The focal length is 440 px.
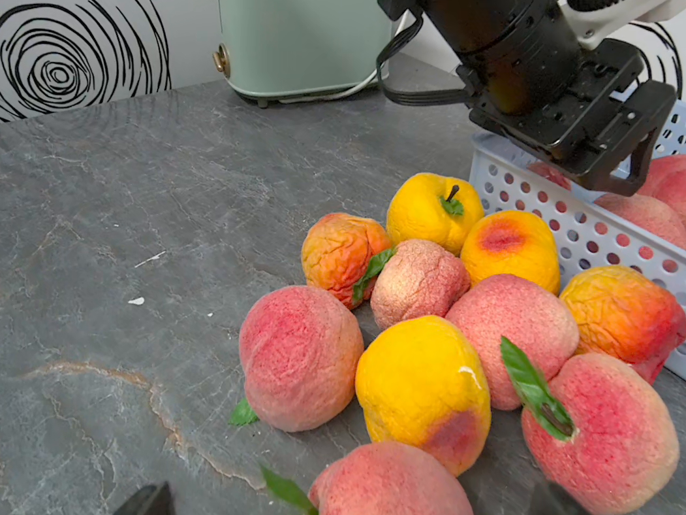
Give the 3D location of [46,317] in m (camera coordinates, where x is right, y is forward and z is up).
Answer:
(-0.206, 0.309, -0.039)

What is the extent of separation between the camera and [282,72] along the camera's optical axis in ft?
1.85

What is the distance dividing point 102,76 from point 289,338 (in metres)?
0.59

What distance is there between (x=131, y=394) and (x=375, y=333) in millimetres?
158

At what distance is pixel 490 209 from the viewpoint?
14.26 inches

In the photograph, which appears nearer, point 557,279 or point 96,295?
point 557,279

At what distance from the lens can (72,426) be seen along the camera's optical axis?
0.25m

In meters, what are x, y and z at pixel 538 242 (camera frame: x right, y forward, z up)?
(0.130, 0.287, 0.010)

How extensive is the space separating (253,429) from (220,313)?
91 millimetres

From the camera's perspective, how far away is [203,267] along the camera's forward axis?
1.156 ft

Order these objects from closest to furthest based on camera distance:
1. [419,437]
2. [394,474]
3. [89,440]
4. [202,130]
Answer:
[394,474] → [419,437] → [89,440] → [202,130]

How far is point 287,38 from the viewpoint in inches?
21.39

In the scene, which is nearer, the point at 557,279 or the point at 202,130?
the point at 557,279

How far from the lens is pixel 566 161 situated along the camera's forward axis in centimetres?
25.7

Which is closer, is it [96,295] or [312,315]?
[312,315]

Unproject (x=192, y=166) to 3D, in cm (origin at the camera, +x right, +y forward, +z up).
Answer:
(-15.8, 46.6, 9.0)

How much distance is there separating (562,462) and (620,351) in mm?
75

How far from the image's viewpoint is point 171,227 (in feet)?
1.28

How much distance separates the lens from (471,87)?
0.29m

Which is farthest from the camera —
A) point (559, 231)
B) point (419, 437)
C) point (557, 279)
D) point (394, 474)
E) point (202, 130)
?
point (202, 130)

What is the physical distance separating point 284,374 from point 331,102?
47.6 centimetres

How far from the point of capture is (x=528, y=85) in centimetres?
25.0

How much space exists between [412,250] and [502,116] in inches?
3.91
